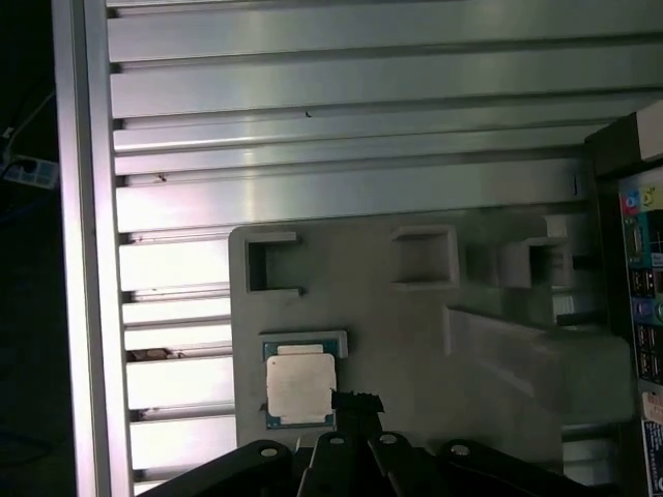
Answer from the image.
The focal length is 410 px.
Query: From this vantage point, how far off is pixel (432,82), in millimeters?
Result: 288
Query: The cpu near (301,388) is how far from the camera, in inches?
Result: 10.1
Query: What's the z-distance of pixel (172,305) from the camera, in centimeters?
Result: 27.7
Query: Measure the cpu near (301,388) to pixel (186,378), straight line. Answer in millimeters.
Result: 81
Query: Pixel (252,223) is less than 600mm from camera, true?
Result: yes
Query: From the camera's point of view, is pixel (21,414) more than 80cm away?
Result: yes
